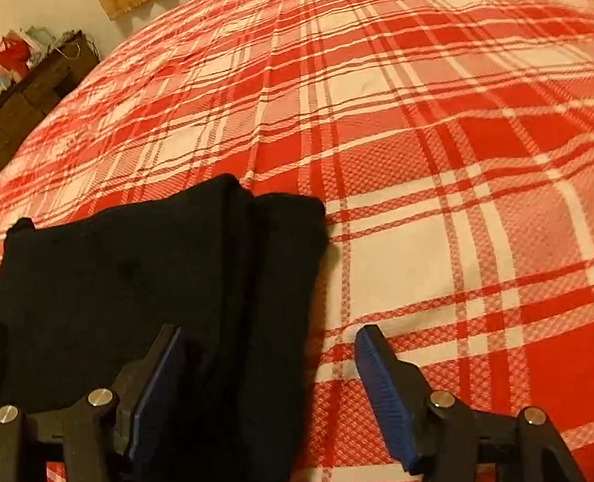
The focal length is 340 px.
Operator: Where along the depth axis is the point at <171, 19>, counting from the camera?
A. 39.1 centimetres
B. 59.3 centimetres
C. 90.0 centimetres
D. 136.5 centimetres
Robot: C. 90.0 centimetres
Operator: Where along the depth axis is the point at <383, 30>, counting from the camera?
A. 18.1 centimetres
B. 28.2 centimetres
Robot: B. 28.2 centimetres
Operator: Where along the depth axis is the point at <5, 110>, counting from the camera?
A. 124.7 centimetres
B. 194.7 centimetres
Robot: A. 124.7 centimetres
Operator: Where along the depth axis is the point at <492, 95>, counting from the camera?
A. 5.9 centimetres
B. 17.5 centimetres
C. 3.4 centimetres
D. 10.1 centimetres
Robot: B. 17.5 centimetres
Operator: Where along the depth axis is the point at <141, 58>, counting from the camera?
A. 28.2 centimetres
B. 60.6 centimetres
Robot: B. 60.6 centimetres
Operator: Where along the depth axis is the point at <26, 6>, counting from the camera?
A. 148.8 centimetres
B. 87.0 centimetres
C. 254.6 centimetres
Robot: A. 148.8 centimetres
